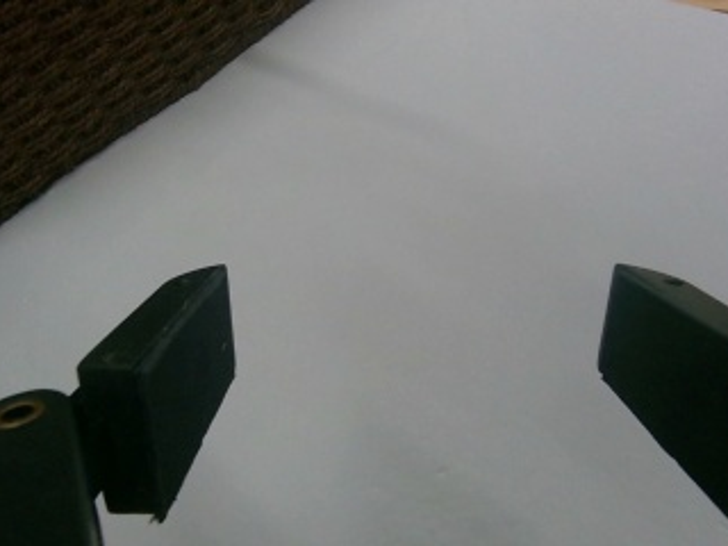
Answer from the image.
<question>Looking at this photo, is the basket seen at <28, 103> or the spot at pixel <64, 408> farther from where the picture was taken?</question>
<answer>That's the basket seen at <28, 103>.</answer>
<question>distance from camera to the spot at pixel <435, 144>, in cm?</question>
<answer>About 28.3 centimeters.</answer>
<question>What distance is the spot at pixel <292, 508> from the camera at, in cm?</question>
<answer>It's roughly 19.3 centimeters from the lens.</answer>
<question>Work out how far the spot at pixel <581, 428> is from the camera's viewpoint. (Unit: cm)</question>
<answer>That's 19.2 centimeters.</answer>
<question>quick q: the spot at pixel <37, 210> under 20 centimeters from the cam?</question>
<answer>No</answer>
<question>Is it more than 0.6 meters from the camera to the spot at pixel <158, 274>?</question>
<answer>No</answer>
